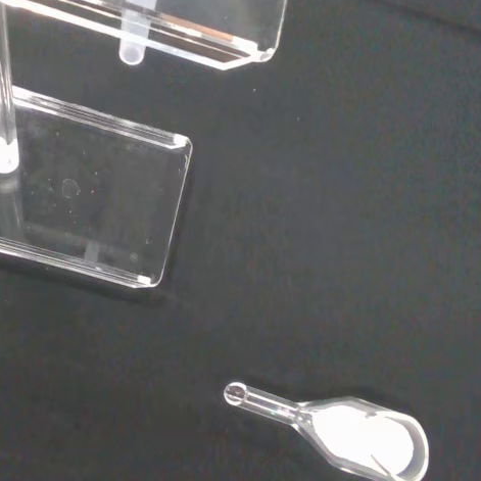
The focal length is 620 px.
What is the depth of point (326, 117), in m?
0.402
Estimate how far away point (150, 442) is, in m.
0.308
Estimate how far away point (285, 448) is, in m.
0.318
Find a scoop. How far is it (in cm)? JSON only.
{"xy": [374, 442], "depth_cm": 32.0}
